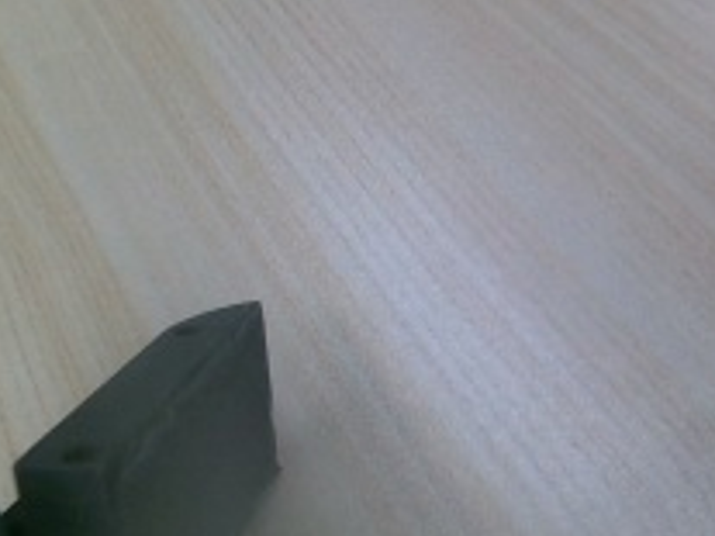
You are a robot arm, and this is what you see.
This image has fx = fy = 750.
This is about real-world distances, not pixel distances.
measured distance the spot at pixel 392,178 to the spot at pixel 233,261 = 0.03 m
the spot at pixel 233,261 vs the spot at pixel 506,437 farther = The spot at pixel 233,261
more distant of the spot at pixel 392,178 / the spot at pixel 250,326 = The spot at pixel 392,178
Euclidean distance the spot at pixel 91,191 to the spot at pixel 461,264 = 0.07 m
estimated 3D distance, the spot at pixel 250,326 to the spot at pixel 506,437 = 0.04 m
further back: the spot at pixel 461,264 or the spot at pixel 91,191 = The spot at pixel 91,191
